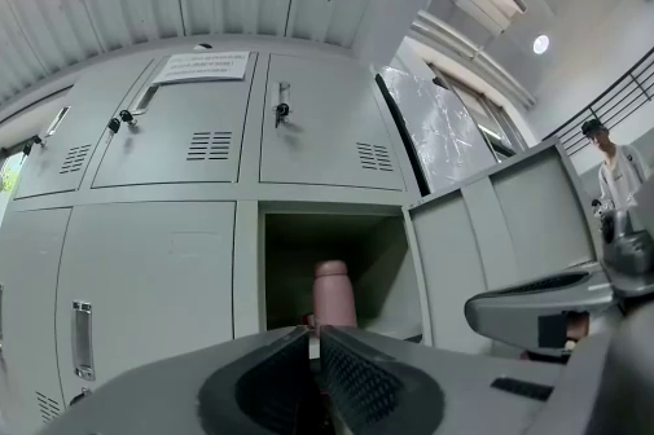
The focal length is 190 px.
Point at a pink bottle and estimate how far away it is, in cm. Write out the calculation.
Location: (334, 294)
Endpoints: (314, 294), (353, 293)
Apparent size = sqrt((353 - 314)^2 + (294 - 293)^2) = 39 px
Physical size: about 7.0 cm
Depth = focal length * physical size / apparent size = 190 * 7.0 / 39 = 34.1 cm
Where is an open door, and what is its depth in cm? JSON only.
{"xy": [486, 238], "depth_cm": 20.8}
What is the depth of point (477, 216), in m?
0.22
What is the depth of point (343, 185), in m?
0.31
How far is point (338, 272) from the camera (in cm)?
34.6
